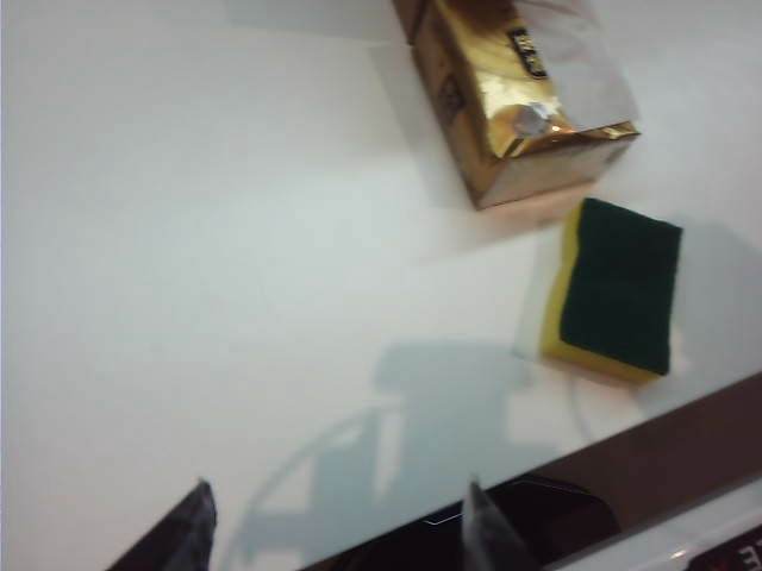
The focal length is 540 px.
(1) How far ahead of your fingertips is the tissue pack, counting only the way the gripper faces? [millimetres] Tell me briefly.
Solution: 256 mm.
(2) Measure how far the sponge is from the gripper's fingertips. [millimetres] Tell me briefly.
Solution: That's about 272 mm.
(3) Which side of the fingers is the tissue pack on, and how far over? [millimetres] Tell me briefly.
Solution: 81 mm right, approximately.
